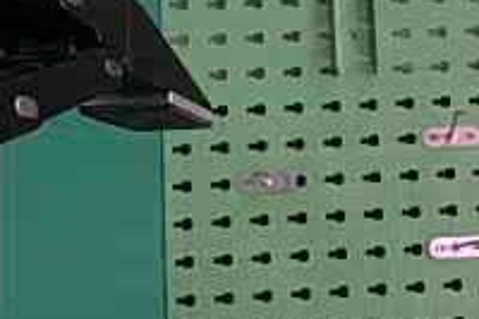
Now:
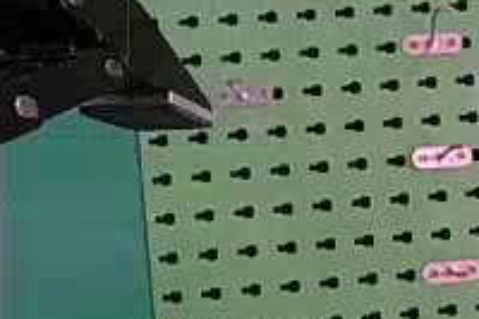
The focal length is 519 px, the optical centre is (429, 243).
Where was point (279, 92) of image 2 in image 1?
[301, 179]
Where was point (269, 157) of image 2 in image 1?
[288, 242]
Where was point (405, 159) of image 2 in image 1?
[422, 246]
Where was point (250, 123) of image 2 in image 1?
[272, 209]
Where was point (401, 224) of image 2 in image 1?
[416, 311]
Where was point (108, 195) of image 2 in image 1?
[132, 275]
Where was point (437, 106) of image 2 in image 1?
[454, 197]
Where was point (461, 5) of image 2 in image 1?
out of view
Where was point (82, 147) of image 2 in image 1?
[110, 228]
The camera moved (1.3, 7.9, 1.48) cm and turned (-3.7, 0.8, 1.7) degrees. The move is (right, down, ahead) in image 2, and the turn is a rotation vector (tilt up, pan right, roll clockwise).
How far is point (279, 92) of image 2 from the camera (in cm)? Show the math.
Match in image 1: (301, 179)
Lens distortion: small
With the camera's turn undone = (301, 179) rotated by (3.7, -0.8, -1.7) degrees = (290, 148)
Disparity in y = 148 - 92 = 56 px
Pixels from centre = 148 - 243 = -95 px
Depth = (focal length * move down - pixels from centre * move ahead) / disparity = (519 * 7.9 - (-95) * 1.48) / 56 = (4100.1 - (-140.6)) / 56 = 4240.7 / 56 = 75.7 cm
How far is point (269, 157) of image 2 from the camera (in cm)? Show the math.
Match in image 1: (288, 242)
Lens distortion: small
With the camera's turn undone = (288, 242) rotated by (3.7, -0.8, -1.7) degrees = (279, 213)
Disparity in y = 213 - 157 = 56 px
Pixels from centre = 213 - 243 = -30 px
Depth = (focal length * move down - pixels from centre * move ahead) / disparity = (519 * 7.9 - (-30) * 1.48) / 56 = (4100.1 - (-44.4)) / 56 = 4144.5 / 56 = 74.0 cm
